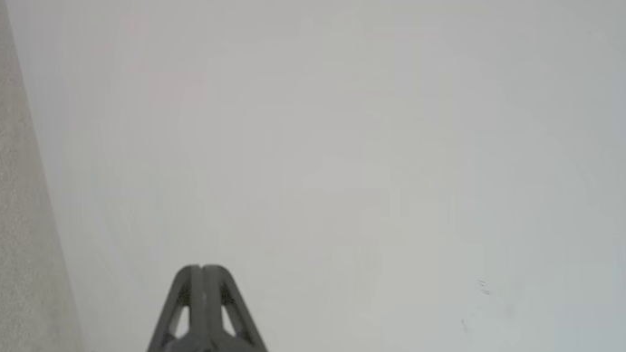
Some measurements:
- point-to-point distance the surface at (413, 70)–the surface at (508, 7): 11.1 centimetres.
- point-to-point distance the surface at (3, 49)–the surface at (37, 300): 20.0 centimetres.
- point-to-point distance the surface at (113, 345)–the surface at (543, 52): 72.2 centimetres.
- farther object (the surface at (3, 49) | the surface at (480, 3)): The surface at (480, 3).
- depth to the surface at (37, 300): 31.7 centimetres.
